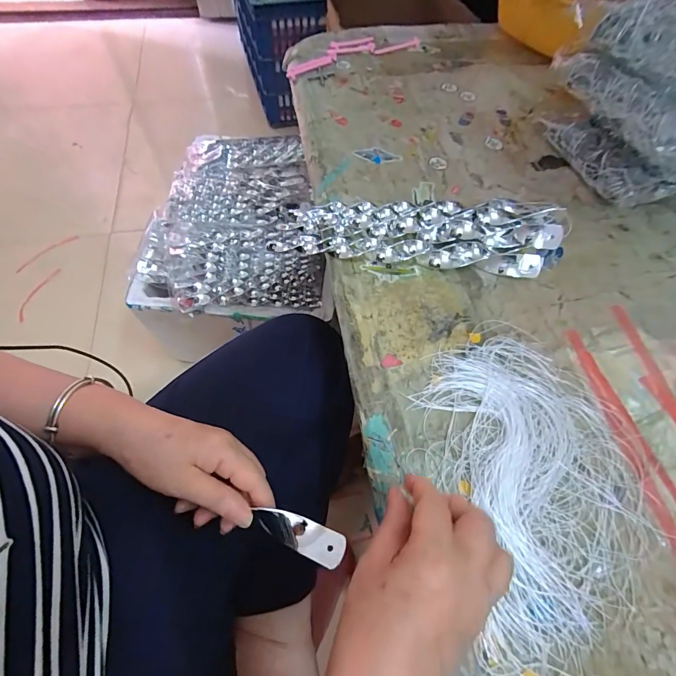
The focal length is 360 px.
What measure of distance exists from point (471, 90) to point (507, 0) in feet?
0.895

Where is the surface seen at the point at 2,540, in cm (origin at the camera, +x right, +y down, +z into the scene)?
(-14.5, 8.7, 15.7)

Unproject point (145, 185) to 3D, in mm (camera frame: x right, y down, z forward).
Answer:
(-745, -592, 1408)

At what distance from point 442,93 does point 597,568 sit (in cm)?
64.9

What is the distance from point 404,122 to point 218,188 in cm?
47.6

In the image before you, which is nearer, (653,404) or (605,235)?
(653,404)

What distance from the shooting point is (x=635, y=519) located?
0.934 ft

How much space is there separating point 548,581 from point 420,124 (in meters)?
0.564

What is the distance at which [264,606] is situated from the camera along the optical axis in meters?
0.353

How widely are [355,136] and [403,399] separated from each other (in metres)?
0.385

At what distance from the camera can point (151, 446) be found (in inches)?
10.16

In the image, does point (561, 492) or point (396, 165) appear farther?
point (396, 165)

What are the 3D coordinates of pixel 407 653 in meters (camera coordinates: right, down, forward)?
(0.033, 0.150, 0.173)

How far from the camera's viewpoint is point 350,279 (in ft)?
1.286

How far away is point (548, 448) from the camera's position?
30.8 centimetres

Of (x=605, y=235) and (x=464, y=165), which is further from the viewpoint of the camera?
(x=464, y=165)

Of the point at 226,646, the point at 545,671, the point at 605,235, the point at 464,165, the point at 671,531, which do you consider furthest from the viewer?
the point at 464,165

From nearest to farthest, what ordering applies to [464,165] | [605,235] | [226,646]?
[226,646] < [605,235] < [464,165]

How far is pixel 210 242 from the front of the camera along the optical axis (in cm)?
77.0

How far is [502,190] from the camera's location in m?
0.471

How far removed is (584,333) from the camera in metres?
0.370

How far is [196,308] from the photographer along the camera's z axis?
0.769m

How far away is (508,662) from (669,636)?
0.120 metres
